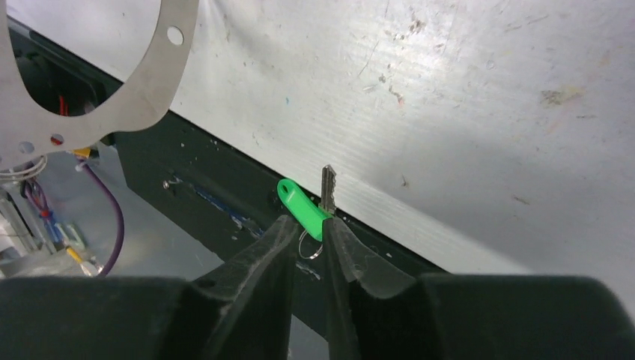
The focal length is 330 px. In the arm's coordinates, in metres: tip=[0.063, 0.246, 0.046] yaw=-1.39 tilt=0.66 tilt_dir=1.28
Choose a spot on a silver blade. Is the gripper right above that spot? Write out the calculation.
Silver blade: at (327, 202)
Spot straight below the gripper: (353, 177)
Offset right in the image ≈ -0.015 m
Offset up in the image ≈ -0.023 m
Image right, in the arm's axes = (cos(yaw), sin(yaw)) = (cos(-1.39), sin(-1.39)) = (0.180, -0.984)
Image up, in the arm's axes = (-sin(yaw), cos(yaw)) = (0.984, 0.180)
Move = offset right * image right + offset up * image up = -0.015 * (0.180, -0.984) + (-0.023) * (0.984, 0.180) = (-0.025, 0.011) m
New position = tip + move = (0.063, 0.246) + (-0.025, 0.011) = (0.038, 0.257) m
Distance to move = sqrt((-0.025)^2 + 0.011^2) = 0.027 m
Lined up (within 0.02 m)? 0.027 >= 0.02, so no
